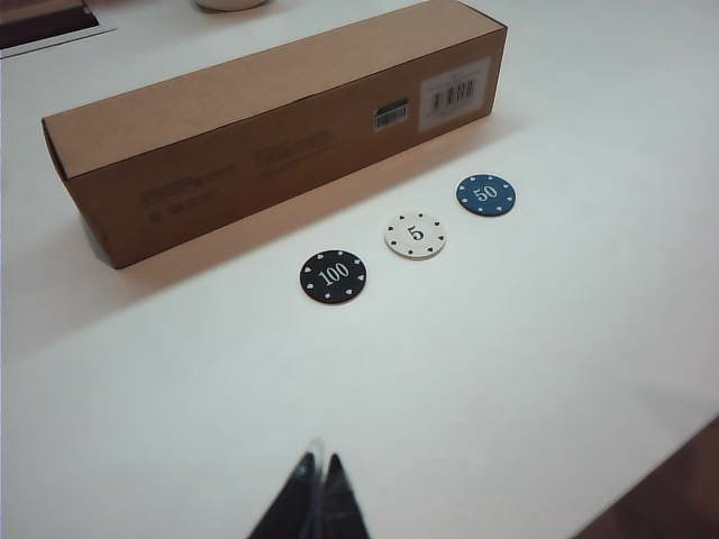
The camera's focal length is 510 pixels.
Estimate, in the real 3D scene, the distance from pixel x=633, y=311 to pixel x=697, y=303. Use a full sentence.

Measured point to point, pixel x=633, y=311 and pixel x=697, y=303 are 3.8 cm apart.

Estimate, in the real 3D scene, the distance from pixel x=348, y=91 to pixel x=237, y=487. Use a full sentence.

Measured point to point, pixel x=348, y=91 and pixel x=237, y=487 are 22.5 cm apart.

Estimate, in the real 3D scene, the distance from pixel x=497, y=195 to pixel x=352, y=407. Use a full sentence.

Measured point to point, pixel x=497, y=195 and pixel x=352, y=407 are 17.4 cm apart.

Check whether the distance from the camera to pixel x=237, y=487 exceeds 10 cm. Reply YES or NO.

YES

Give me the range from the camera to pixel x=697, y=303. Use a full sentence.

In this image, the depth of pixel x=697, y=303 is roughly 28.3 cm.

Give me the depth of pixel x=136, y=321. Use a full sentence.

Looking through the camera, pixel x=136, y=321 is about 27.5 cm away.

